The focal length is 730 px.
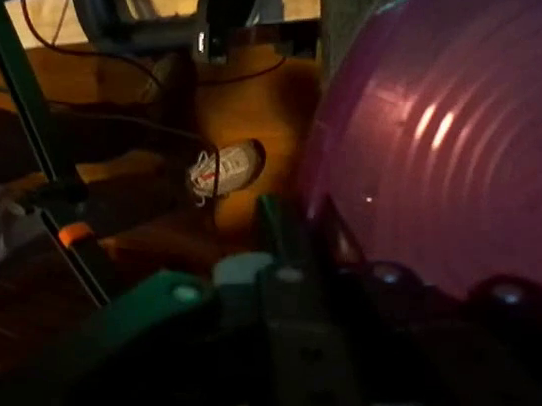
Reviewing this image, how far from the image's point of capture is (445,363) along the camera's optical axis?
4.12 inches

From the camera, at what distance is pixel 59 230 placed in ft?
1.961

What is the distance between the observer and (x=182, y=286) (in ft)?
0.416

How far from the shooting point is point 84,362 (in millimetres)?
104

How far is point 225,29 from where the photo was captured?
0.618 metres

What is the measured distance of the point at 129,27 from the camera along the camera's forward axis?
73.3 centimetres

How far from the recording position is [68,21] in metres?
0.790

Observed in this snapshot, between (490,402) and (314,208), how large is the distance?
0.079m

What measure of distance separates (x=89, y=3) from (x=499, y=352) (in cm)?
70.7

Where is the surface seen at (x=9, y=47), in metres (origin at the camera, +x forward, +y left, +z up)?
(0.647, 0.241, 0.145)

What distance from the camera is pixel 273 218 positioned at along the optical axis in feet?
0.546

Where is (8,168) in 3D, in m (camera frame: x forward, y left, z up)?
(1.337, 0.499, 0.066)

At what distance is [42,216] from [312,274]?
1.685ft

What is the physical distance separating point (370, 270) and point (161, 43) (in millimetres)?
601

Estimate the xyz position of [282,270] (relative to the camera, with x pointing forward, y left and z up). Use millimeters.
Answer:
(139, -2, -13)

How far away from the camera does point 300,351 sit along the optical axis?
0.105 metres
